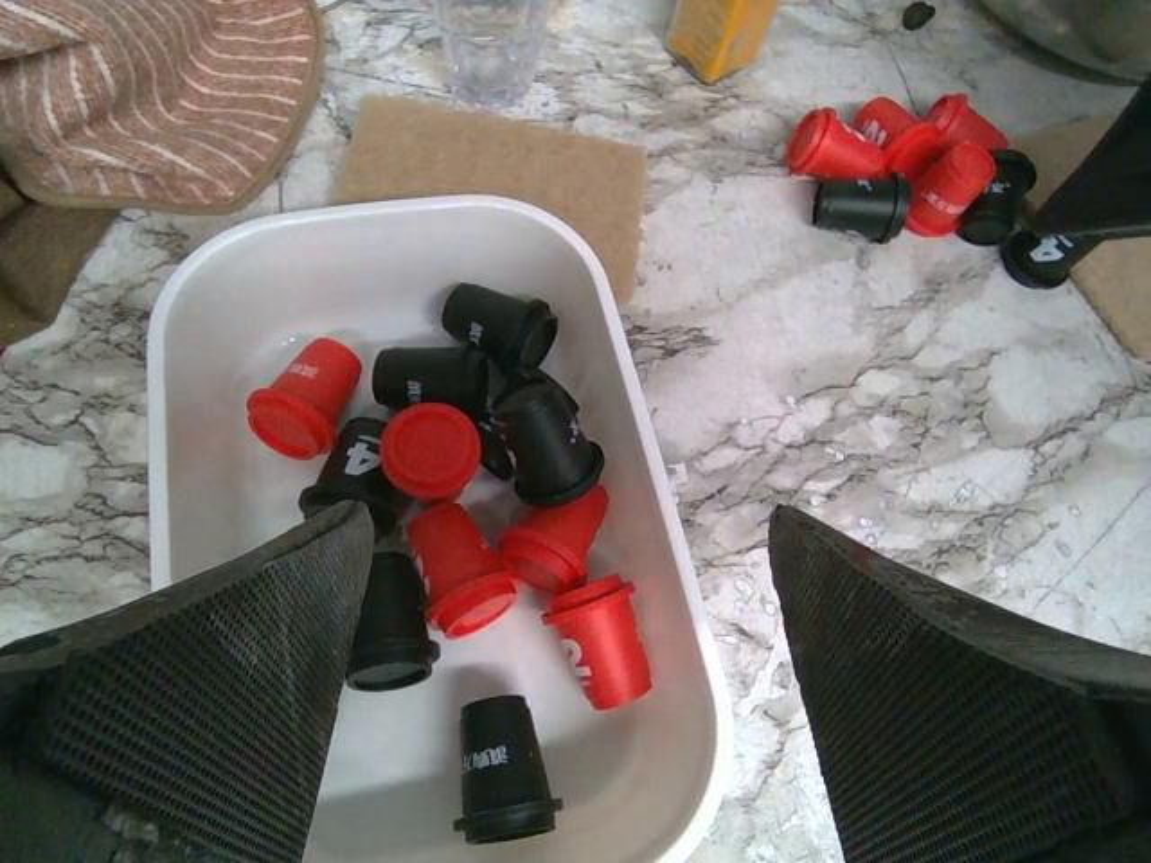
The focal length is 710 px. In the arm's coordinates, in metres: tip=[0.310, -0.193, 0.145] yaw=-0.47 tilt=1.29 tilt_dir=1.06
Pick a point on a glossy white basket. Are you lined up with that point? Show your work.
Glossy white basket: pixel (362, 274)
Going straight down, the gripper lands at: (510, 612)
Offset right in the picture ≈ -0.067 m
Offset up in the picture ≈ 0.134 m
Picture right, in the arm's axes = (cos(yaw), sin(yaw)) = (cos(-0.47), sin(-0.47)) = (0.892, -0.453)
Picture up, in the arm's axes = (-sin(yaw), cos(yaw)) = (0.453, 0.892)
Move = offset right × picture right + offset up × picture up = -0.067 × (0.892, -0.453) + 0.134 × (0.453, 0.892) = (0.001, 0.150) m
New position = tip + move = (0.310, -0.193) + (0.001, 0.150) = (0.311, -0.043) m
Length of the move = √(0.001² + 0.150²) = 0.150 m
Lined up (within 0.02 m)? 0.150 ≥ 0.02, so no
